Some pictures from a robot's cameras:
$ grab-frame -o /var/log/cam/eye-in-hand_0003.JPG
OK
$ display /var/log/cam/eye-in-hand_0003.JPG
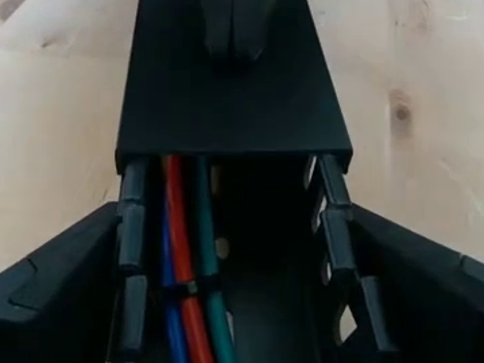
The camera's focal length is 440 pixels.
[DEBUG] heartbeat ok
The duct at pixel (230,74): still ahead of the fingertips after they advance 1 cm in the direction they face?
yes
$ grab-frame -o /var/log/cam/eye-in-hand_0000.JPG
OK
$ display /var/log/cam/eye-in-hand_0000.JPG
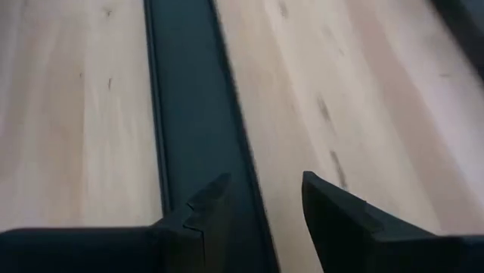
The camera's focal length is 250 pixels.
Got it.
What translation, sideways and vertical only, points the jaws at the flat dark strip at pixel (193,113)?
left by 4.3 cm, up by 1.5 cm
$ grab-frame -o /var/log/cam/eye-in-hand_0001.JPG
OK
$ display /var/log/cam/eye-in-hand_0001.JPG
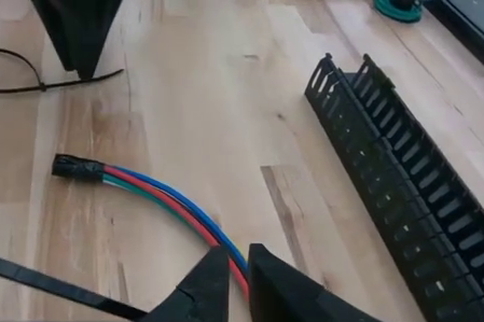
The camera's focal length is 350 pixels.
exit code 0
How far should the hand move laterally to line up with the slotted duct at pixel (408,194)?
right by 13.4 cm
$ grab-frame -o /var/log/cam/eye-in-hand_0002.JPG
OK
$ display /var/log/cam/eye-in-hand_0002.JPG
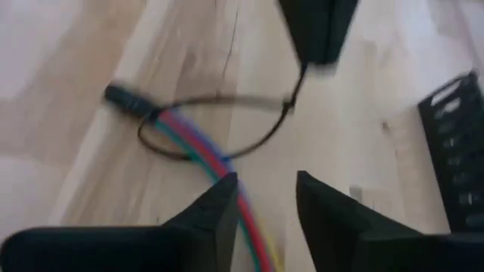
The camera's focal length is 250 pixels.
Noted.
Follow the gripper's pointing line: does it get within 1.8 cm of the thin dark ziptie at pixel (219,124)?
no
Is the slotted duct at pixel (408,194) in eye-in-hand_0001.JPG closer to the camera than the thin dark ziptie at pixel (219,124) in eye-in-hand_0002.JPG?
no
